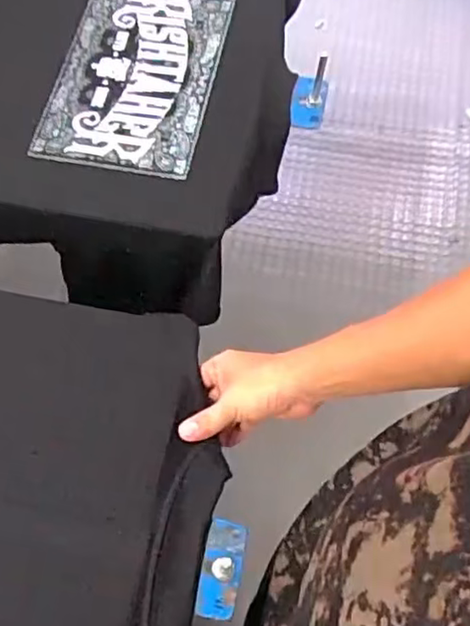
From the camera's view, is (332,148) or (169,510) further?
(332,148)

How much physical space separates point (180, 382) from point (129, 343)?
0.06m

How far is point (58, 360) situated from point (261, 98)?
42.2 cm

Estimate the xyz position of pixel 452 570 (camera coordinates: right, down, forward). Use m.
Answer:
(0.090, 0.110, 0.265)

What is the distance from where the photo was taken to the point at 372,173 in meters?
1.72

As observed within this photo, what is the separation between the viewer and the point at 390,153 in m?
1.75

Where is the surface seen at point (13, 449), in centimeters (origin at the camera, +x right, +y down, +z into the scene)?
(-19.0, 11.8, 51.2)

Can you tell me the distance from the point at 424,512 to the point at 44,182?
49.6 cm

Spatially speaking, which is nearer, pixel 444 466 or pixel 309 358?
pixel 444 466

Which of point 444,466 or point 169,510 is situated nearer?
point 444,466

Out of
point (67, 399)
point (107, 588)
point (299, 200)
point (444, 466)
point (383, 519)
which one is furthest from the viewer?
point (299, 200)

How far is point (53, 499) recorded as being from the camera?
1.629 ft

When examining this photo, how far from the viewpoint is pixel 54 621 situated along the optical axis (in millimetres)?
457

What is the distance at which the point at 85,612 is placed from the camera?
46.2cm

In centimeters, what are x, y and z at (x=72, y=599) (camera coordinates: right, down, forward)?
(-12.8, 22.5, 46.4)

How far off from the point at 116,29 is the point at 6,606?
0.62 m

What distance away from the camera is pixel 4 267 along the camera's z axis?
0.78m

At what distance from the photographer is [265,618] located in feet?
1.73

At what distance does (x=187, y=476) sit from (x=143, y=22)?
0.52 metres

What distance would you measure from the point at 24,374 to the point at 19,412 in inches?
1.34

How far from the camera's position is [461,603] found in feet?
0.81

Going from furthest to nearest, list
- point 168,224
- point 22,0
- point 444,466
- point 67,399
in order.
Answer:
point 22,0, point 168,224, point 67,399, point 444,466

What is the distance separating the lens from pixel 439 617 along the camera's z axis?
255 millimetres
